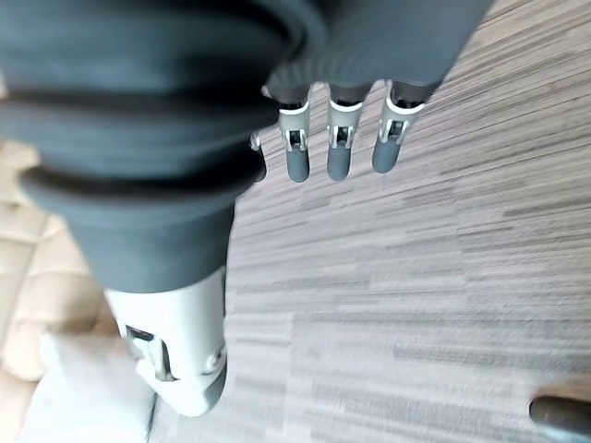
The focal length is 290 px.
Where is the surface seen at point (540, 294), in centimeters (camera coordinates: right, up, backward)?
(44.8, -10.2, -50.8)

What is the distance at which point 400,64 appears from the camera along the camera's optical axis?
77mm

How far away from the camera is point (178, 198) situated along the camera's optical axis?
5.0 cm

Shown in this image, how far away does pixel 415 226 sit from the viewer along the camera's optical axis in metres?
0.663

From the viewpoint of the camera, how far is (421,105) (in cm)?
12.5

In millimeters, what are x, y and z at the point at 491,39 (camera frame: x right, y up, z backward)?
(498, 470, -694)

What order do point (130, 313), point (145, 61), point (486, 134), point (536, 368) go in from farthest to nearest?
point (486, 134)
point (536, 368)
point (130, 313)
point (145, 61)

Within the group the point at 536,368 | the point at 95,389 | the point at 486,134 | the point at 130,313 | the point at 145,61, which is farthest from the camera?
the point at 95,389

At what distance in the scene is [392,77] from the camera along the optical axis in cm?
8.3

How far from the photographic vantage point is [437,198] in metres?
0.653

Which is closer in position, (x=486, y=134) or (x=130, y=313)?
(x=130, y=313)

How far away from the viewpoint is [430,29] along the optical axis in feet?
0.223

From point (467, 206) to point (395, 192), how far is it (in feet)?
0.518

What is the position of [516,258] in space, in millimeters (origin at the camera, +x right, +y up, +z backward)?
(430, -42, -540)

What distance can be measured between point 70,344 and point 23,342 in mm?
153

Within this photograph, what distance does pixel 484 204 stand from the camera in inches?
23.39

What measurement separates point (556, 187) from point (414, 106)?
0.605 m

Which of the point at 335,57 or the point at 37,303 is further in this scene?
the point at 37,303

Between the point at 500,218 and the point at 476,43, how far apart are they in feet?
1.495

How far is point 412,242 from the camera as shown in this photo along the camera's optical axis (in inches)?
25.85

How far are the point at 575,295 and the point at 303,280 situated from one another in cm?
53.4

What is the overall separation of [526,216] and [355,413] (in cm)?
52.2

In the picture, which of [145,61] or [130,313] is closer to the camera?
[145,61]
